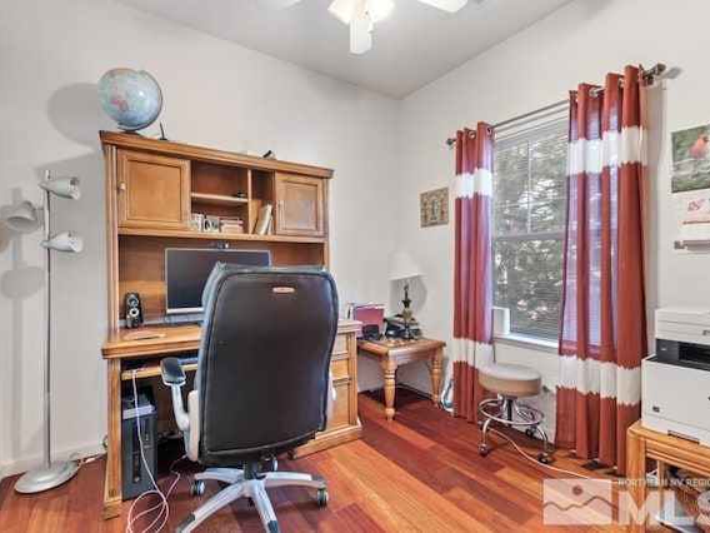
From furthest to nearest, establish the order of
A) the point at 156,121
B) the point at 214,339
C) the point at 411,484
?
the point at 156,121 > the point at 411,484 > the point at 214,339

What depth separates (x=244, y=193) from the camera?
2542mm

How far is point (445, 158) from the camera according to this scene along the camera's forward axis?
3.13 metres

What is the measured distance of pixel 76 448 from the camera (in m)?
2.07

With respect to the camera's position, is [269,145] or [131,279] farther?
[269,145]

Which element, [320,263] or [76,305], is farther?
[320,263]

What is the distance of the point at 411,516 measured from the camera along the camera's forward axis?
65.9 inches

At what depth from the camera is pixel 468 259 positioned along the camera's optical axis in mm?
2772

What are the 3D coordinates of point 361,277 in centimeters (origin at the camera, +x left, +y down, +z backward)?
(-6, 10, -336)

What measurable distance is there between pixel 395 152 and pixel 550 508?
297 centimetres

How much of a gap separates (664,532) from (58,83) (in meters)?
3.75

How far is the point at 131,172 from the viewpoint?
2.00 m

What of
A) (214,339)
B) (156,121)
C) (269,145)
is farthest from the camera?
(269,145)

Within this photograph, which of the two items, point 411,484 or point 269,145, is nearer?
point 411,484

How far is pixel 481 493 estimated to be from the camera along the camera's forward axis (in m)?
1.86

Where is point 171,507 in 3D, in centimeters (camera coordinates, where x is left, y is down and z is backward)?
(87, 115, -169)

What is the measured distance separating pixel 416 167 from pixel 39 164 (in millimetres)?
2778

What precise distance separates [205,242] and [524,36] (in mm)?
2606

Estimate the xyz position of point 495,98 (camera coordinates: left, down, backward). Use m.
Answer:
(-1.03, -1.24, -2.74)

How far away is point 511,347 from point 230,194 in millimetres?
2282

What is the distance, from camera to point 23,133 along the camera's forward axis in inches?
76.6

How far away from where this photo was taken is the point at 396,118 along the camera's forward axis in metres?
3.63

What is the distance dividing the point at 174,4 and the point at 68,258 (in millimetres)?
1695
